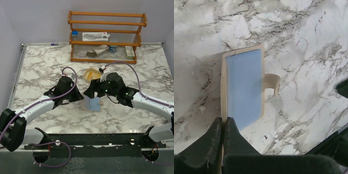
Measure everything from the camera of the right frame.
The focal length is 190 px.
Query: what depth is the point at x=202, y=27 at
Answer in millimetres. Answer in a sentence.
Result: From the viewpoint of this photo, the point at x=202, y=27 is 195 mm away.
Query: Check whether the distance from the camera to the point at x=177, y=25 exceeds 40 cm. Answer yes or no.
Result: No
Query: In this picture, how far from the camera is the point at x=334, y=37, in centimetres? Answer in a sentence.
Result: The point at x=334, y=37 is at a depth of 39.3 cm.
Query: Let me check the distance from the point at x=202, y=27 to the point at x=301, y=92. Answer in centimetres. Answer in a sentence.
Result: The distance separating the point at x=202, y=27 and the point at x=301, y=92 is roughly 21.5 cm.
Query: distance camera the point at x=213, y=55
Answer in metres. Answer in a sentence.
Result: The distance from the camera to the point at x=213, y=55 is 0.212 m.
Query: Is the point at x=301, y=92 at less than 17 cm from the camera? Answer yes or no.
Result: No
